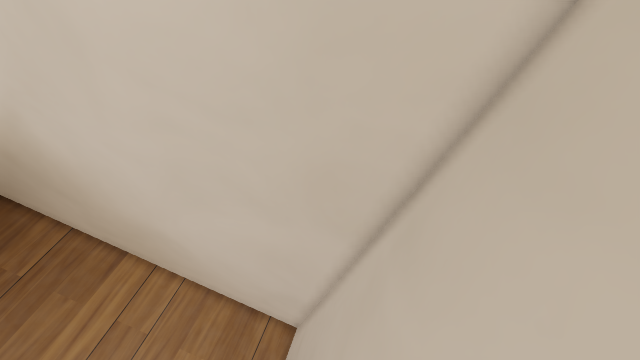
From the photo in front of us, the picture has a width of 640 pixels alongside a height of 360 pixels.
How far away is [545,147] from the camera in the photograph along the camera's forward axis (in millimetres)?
215

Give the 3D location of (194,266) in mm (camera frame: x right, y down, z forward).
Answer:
(-461, 318, 1121)

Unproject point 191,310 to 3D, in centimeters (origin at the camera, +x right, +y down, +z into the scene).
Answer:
(-50.8, 51.6, 120.7)

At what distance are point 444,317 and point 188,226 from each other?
30.88 inches

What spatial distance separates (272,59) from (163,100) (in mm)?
241

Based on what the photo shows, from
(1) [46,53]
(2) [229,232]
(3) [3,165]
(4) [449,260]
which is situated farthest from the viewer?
(3) [3,165]

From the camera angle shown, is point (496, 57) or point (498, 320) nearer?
point (498, 320)

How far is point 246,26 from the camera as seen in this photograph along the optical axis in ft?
1.212

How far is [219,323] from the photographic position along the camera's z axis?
1204 millimetres

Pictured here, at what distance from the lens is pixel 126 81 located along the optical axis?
512mm

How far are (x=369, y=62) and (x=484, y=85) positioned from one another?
127 mm

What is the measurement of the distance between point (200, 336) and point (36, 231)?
0.802 m

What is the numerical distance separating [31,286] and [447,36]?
1547mm

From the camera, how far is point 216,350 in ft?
3.768

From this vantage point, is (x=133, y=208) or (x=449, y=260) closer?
(x=449, y=260)

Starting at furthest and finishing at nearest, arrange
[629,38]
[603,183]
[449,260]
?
[449,260]
[629,38]
[603,183]

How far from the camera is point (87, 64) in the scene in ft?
1.686

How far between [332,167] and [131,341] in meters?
1.106

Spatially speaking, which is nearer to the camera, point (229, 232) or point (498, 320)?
point (498, 320)

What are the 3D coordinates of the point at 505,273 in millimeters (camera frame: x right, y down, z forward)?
(122, 61, 201)

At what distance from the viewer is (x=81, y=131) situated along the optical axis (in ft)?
2.238

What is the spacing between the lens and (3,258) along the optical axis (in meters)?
1.159

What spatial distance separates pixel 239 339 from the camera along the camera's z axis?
118.8 centimetres
